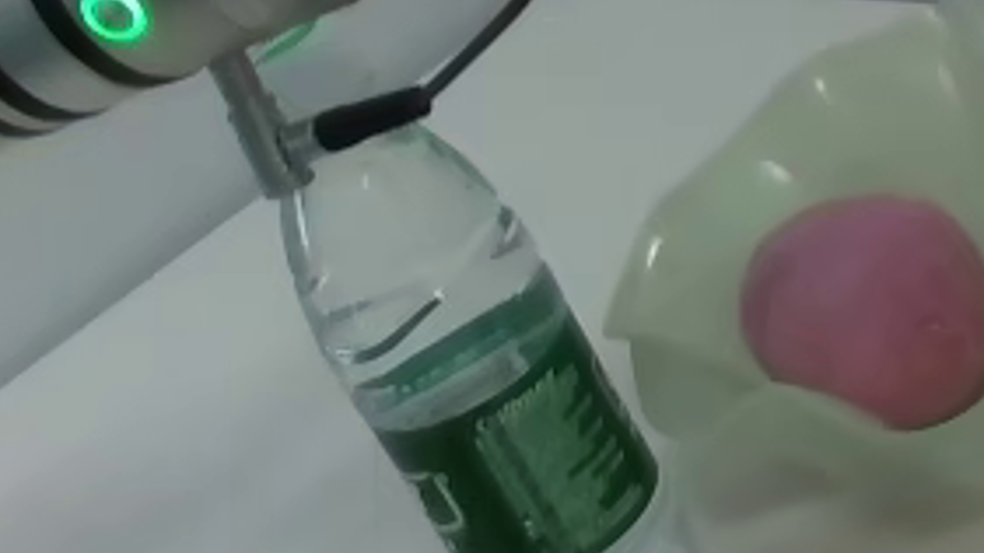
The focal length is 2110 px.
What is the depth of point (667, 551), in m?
0.54
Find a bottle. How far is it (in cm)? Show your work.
Location: (453, 337)
Edges: (386, 449), (581, 332)
Apparent size = √((581 − 386)² + (449 − 332)²) = 227 px
Real size ≈ 5.7 cm
Distance from the camera = focal length × real size ÷ apparent size = 2110 × 5.7 ÷ 227 = 53.0 cm
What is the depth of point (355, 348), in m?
0.52
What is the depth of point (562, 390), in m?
0.52
